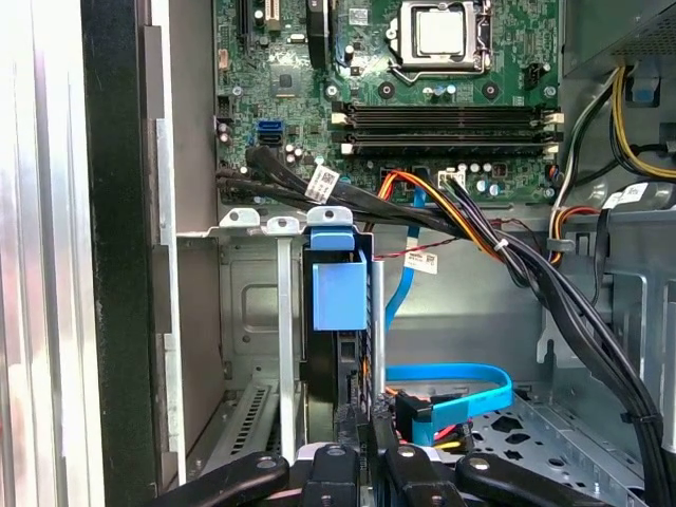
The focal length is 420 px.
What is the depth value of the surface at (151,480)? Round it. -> The depth of the surface at (151,480) is 6 inches.
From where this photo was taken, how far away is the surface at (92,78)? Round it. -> From the lens, the surface at (92,78) is about 5 inches away.
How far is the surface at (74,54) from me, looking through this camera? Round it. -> The z-distance from the camera to the surface at (74,54) is 12 inches.
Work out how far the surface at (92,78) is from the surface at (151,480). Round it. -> Straight-line distance, the surface at (92,78) to the surface at (151,480): 5 inches.
